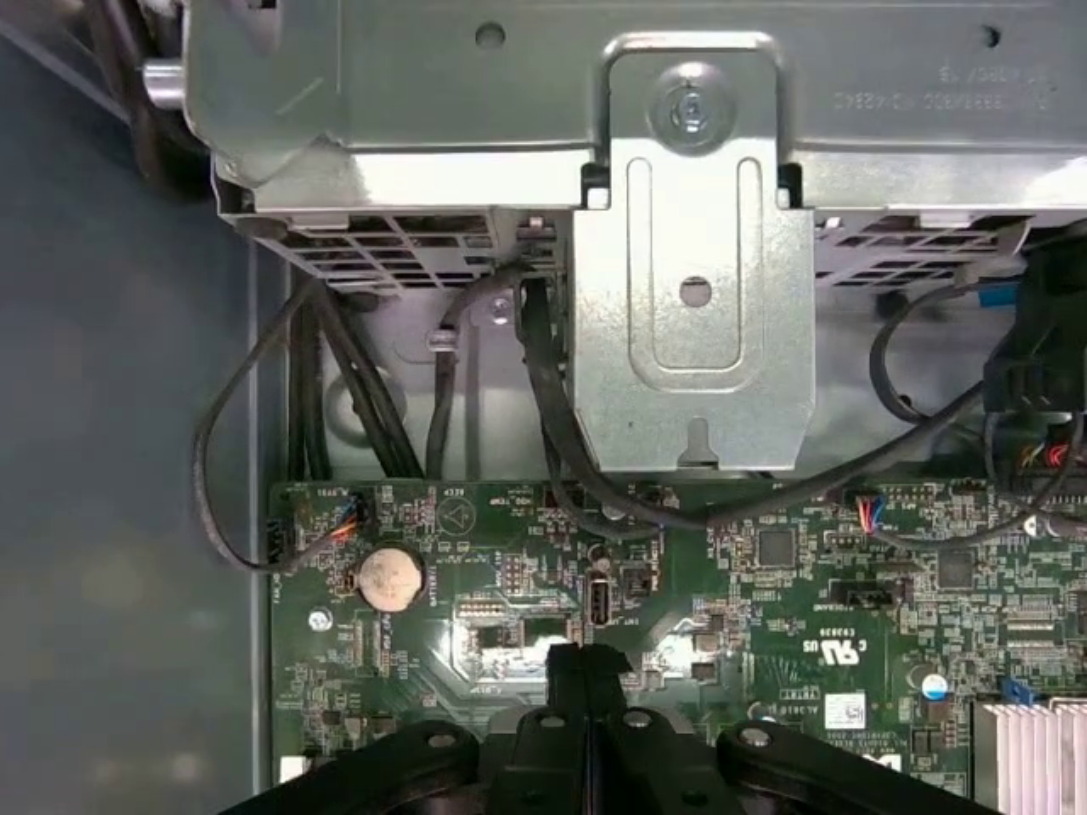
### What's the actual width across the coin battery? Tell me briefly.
Maybe 2.0 cm.

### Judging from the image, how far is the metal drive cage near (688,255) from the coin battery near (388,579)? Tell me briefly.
Just about 13.6 cm.

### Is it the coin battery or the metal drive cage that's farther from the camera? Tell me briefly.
The coin battery sits farther back.

